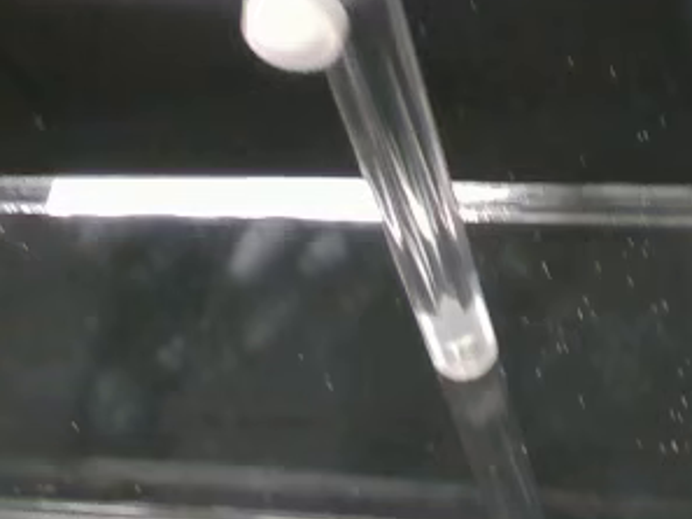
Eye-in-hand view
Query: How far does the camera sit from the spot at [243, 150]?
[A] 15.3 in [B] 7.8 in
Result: A
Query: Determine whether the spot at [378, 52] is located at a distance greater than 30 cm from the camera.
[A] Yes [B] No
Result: B
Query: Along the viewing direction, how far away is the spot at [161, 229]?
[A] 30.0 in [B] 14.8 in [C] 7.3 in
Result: B
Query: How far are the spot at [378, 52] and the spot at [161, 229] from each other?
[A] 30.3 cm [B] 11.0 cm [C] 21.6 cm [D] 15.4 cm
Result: D
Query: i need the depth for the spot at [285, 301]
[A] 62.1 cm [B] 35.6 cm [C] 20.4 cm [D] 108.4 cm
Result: B
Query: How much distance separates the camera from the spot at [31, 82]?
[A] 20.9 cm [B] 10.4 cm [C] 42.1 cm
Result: C
